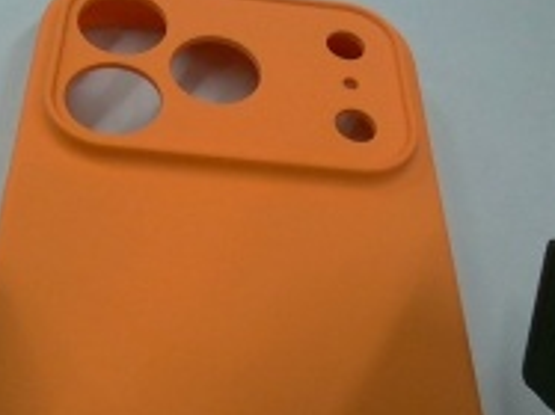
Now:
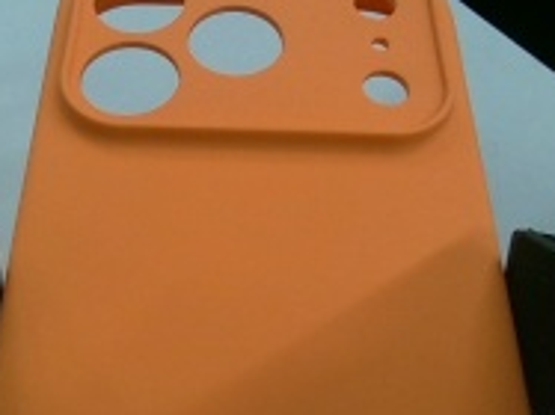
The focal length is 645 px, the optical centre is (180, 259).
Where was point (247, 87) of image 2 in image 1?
moved
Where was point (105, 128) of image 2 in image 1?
moved
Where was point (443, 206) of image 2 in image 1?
moved
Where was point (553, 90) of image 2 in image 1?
out of view
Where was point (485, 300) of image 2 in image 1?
moved
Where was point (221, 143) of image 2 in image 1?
moved
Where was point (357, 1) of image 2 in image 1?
moved
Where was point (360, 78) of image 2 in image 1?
moved
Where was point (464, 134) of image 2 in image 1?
moved
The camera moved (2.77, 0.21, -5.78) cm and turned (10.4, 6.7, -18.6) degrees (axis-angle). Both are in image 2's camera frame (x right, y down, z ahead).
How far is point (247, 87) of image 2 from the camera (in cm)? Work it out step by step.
In image 1: it moved, so can't triangulate
Depth: about 9.6 cm
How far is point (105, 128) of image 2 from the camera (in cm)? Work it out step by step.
In image 1: it moved, so can't triangulate
Depth: about 9.3 cm
